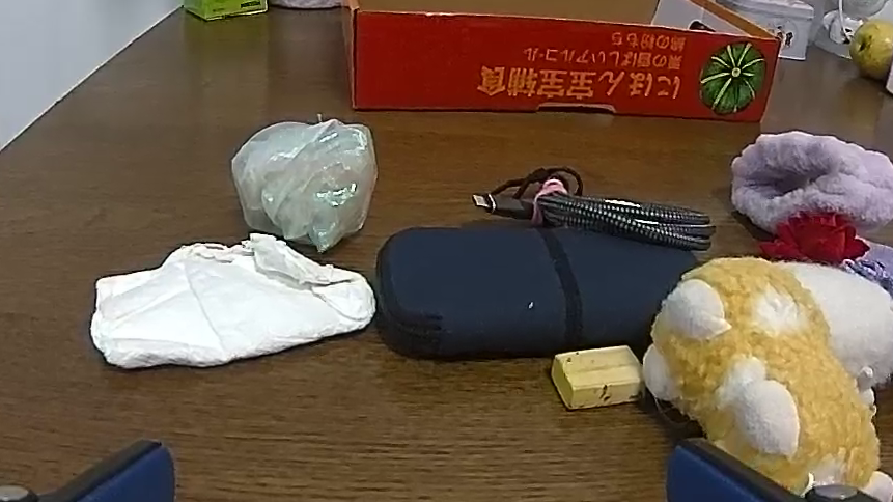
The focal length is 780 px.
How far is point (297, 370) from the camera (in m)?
0.291
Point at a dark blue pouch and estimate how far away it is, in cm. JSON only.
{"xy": [520, 291], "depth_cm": 29.7}
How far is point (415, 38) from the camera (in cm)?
50.7
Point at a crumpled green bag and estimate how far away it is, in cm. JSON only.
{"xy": [307, 183], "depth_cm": 33.5}
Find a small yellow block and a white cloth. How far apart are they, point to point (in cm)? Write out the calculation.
Small yellow block: at (597, 377), depth ≈ 27.8 cm
White cloth: at (219, 307), depth ≈ 30.4 cm
Offset in the image plane ≈ 14.8 cm
Depth offset = 30.4 − 27.8 = 2.6 cm
Distance = √(offset in the image plane² + depth offset²) = √(14.8² + 2.6²) = 15.0 cm
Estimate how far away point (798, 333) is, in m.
0.236
